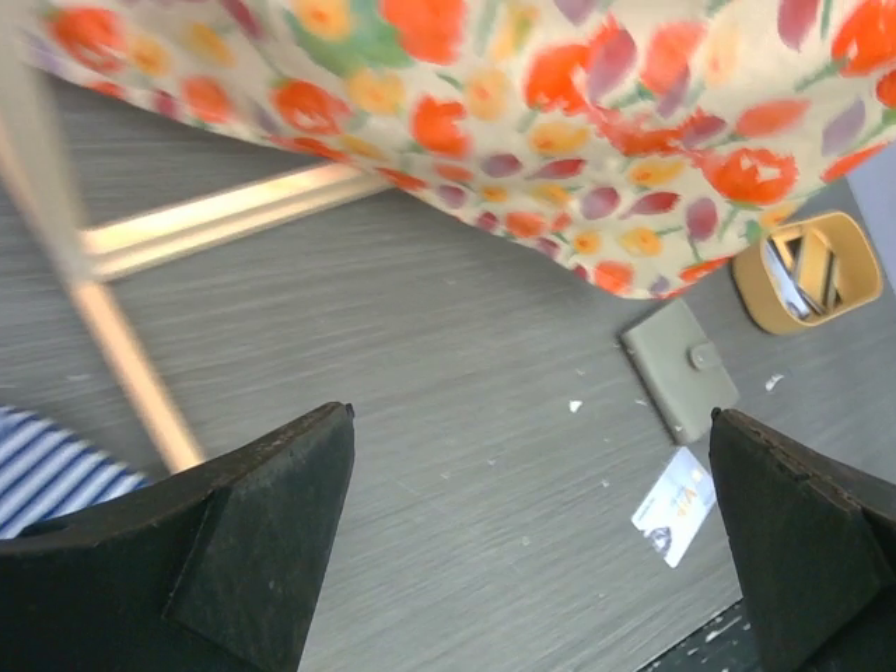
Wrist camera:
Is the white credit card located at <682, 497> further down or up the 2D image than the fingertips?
Down.
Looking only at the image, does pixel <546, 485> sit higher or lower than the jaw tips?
Lower.
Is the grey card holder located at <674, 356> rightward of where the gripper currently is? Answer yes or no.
Yes.
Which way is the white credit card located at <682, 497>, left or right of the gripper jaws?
Right.
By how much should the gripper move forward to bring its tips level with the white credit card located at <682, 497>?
13.7 centimeters.
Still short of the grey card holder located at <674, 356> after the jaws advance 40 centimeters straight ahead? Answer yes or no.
No.
